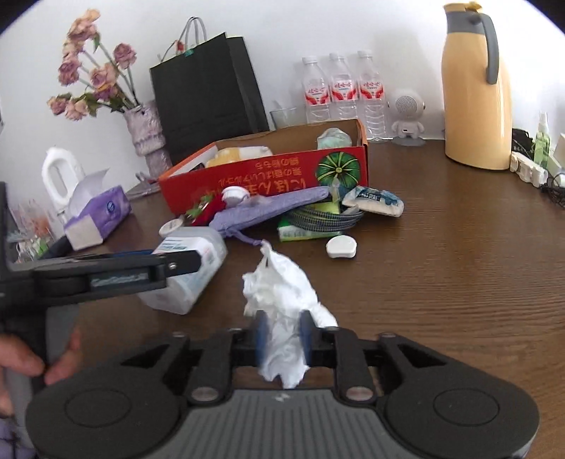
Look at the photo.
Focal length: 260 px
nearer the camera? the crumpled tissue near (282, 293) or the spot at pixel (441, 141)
crumpled tissue near (282, 293)
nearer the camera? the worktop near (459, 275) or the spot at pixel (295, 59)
worktop near (459, 275)
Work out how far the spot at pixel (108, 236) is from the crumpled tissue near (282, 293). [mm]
469
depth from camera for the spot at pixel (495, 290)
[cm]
16.6
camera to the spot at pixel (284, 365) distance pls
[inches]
4.9
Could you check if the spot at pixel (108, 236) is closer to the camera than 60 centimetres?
Yes
